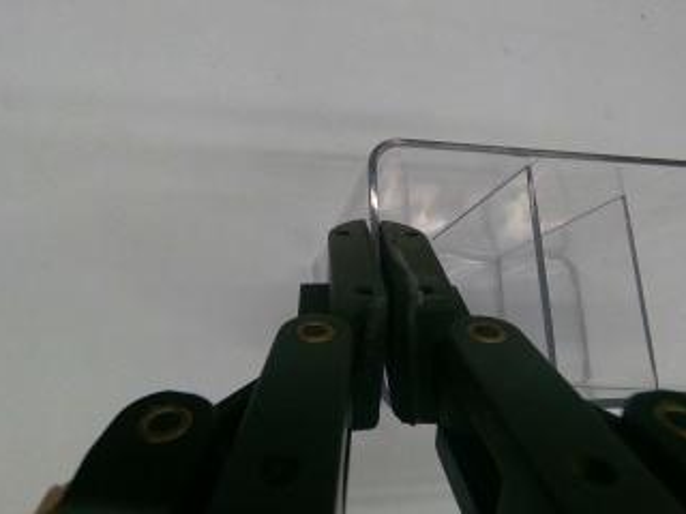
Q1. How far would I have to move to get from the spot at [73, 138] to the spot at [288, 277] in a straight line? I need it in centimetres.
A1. approximately 10.8 cm

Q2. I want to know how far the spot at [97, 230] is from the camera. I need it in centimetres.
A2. approximately 18.9 cm

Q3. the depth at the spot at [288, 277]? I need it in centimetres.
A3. approximately 19.9 cm

